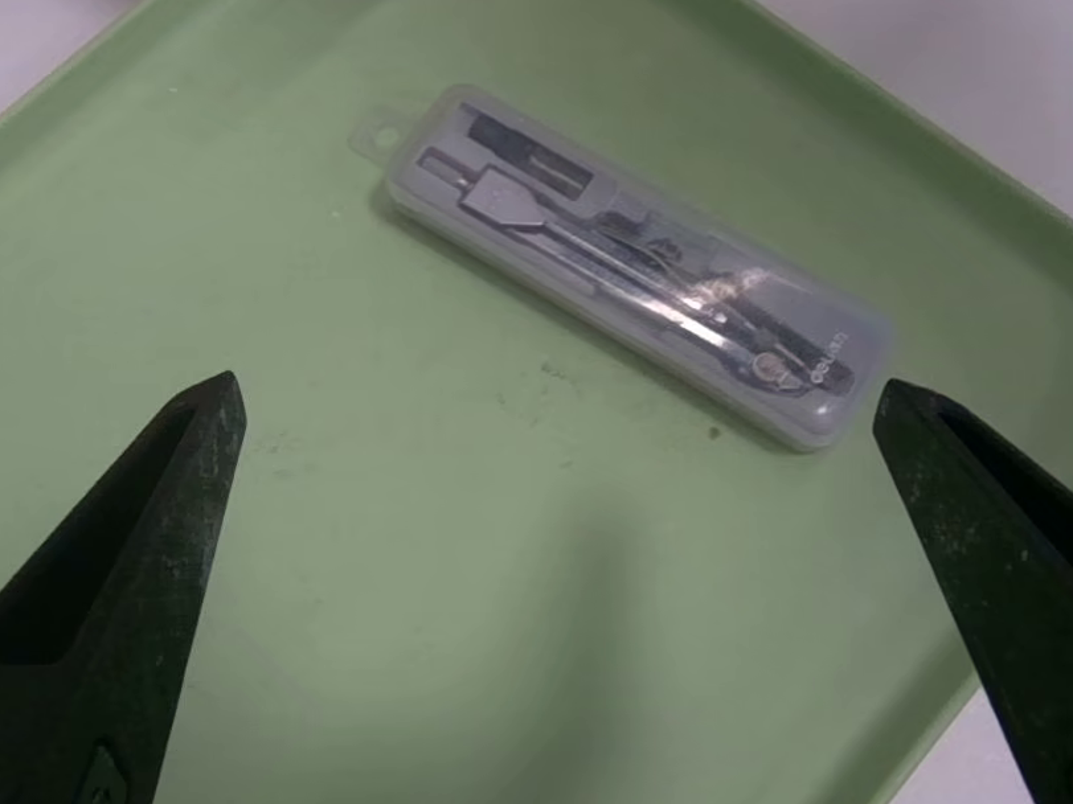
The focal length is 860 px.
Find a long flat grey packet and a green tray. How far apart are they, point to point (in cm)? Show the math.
Long flat grey packet: at (634, 266), depth ≈ 20.4 cm
Green tray: at (44, 343), depth ≈ 21.9 cm
Gap across the image ≈ 15.1 cm
Depth gap = 21.9 - 20.4 = 1.5 cm
Distance = √(gap across the image² + depth gap²) = √(15.1² + 1.5²) = 15.2 cm
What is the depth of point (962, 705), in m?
0.18
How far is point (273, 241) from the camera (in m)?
0.22
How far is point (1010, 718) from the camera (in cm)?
9.1
